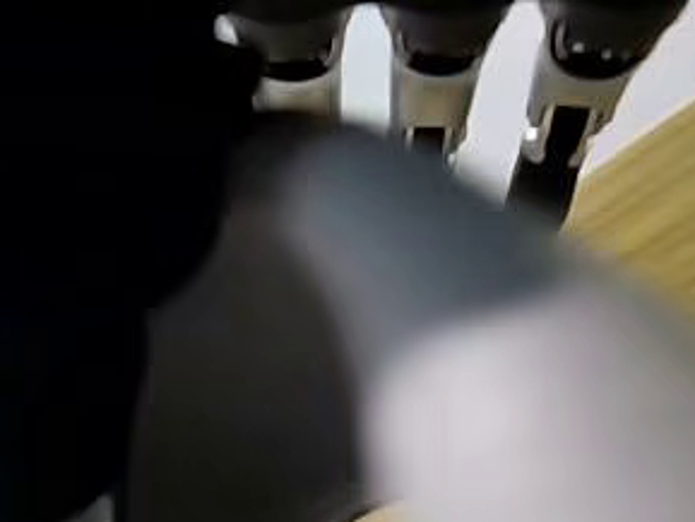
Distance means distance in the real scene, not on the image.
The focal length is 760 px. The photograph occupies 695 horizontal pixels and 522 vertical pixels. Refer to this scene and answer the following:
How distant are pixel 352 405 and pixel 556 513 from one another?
30 millimetres

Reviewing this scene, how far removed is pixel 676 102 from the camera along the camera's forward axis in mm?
184

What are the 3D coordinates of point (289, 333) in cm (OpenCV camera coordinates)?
(-0.6, 0.7, 7.5)

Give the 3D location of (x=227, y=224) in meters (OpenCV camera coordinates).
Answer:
(-0.009, -0.003, 0.058)

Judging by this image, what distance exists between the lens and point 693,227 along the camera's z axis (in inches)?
5.30

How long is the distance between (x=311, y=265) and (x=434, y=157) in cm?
1.4

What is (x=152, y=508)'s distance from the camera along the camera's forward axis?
8.3cm

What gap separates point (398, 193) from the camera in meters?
0.061

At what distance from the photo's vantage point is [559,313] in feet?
0.172

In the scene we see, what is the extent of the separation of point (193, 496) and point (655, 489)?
57 mm

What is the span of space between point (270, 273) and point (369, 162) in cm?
1.2

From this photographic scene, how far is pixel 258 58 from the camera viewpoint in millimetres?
65

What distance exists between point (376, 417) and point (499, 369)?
1.0 cm

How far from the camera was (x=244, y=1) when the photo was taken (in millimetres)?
80

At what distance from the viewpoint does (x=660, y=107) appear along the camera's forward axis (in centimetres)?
18.5

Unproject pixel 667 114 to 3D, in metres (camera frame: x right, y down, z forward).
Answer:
(0.070, -0.031, 0.183)

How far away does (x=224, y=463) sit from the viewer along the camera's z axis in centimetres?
8.4
